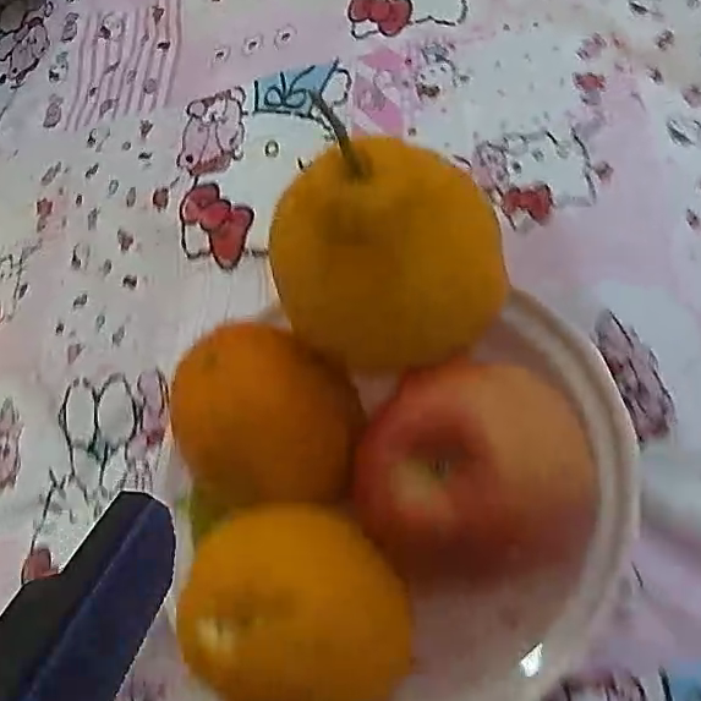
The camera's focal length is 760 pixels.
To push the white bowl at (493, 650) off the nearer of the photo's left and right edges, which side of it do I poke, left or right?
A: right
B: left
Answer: B
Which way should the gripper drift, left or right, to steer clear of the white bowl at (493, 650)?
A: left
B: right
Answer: A
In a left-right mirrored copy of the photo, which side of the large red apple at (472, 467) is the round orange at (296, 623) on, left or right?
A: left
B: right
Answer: B
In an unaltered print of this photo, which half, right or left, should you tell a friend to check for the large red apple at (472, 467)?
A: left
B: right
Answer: B
